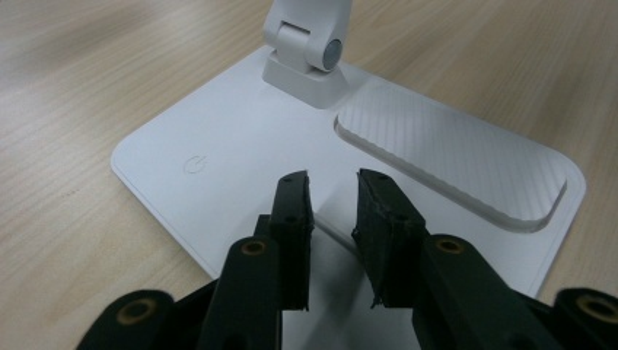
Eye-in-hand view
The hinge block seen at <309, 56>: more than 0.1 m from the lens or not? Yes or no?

yes

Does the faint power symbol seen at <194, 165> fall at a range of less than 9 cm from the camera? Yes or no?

no

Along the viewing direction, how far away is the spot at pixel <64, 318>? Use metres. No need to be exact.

about 0.11 m

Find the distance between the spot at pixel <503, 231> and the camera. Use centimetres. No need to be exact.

about 11 cm

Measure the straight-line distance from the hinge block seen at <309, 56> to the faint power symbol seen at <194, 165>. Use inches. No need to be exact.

about 3 in

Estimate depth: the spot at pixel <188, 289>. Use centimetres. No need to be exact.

about 12 cm

